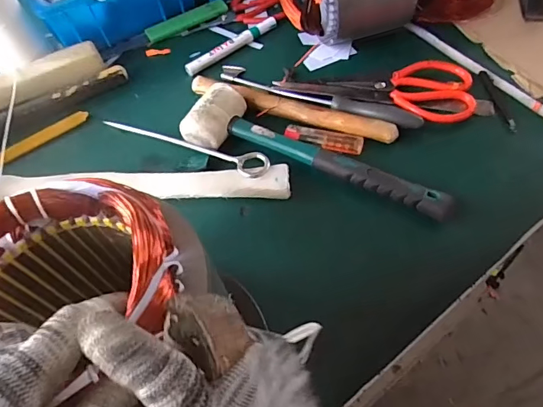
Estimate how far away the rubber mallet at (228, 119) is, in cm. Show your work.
Edge pixels: (186, 113), (453, 199)
True span across the line of sight ≈ 29.0 cm
Span in pixels = √((453 − 186)² + (199 − 113)²) = 281 px
Focal length ≈ 440 px
Depth = focal length × true span / span in pixels = 440 × 29.0 / 281 = 45.4 cm
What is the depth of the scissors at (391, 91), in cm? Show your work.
Edge pixels: (282, 80), (463, 121)
True span across the line of sight ≈ 21.7 cm
Span in pixels = √((463 − 282)² + (121 − 80)²) = 186 px
Depth = focal length × true span / span in pixels = 440 × 21.7 / 186 = 51.3 cm
